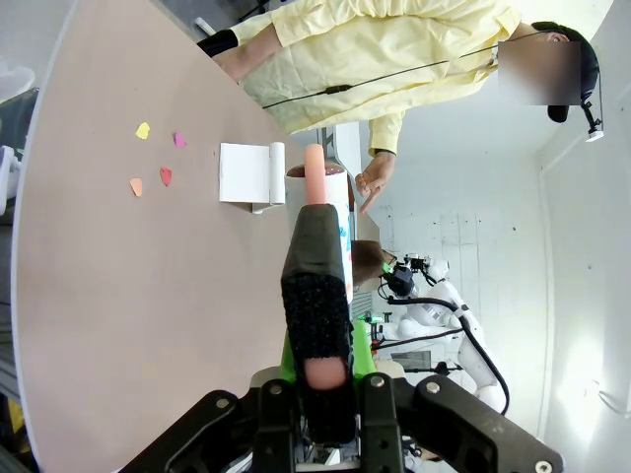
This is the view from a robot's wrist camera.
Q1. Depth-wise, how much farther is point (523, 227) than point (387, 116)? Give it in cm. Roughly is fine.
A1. ~252 cm

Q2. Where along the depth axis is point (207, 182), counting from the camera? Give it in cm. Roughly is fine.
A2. ~54 cm

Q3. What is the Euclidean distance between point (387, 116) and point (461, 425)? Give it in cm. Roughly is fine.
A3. ~99 cm

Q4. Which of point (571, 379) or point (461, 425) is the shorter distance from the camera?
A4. Point (461, 425)

